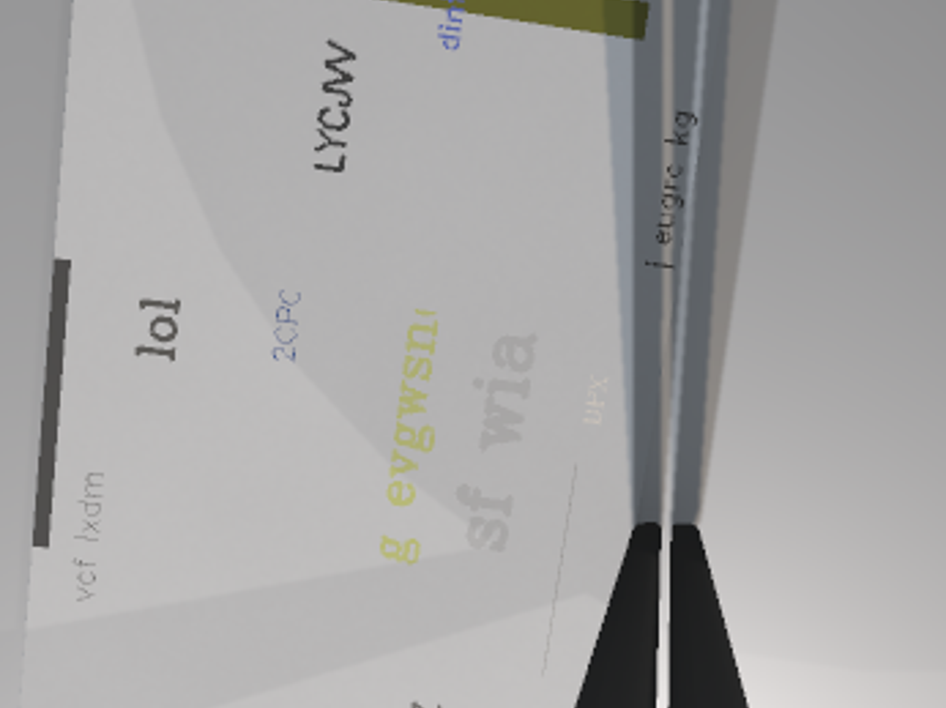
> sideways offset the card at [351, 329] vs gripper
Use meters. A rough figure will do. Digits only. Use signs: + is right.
-0.03
